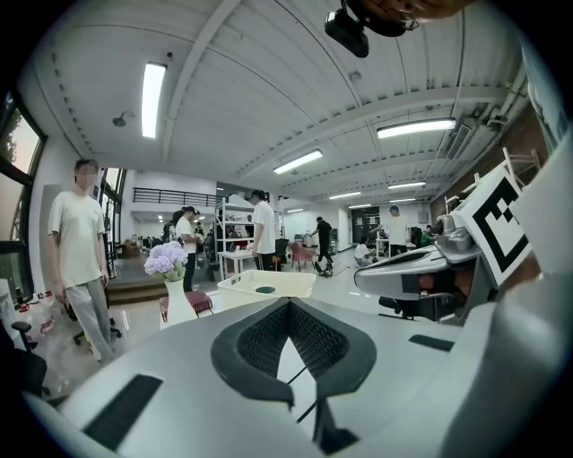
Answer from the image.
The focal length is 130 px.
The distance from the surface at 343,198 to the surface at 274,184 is 2.93 m.
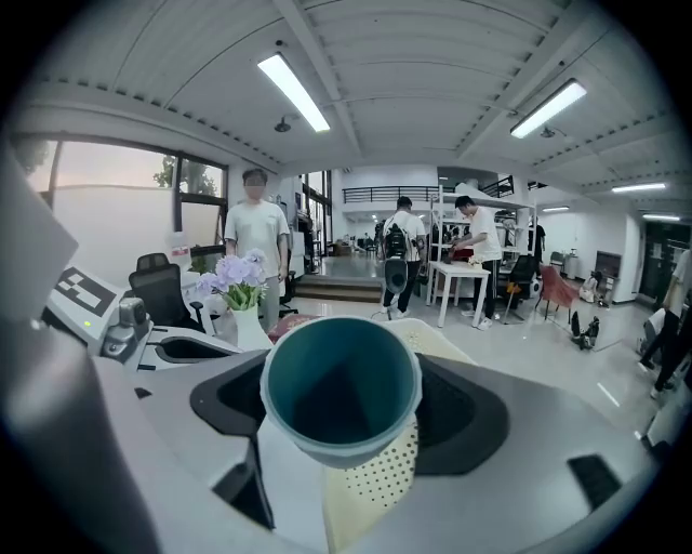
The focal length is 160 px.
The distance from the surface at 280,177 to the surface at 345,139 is 1.82 m.
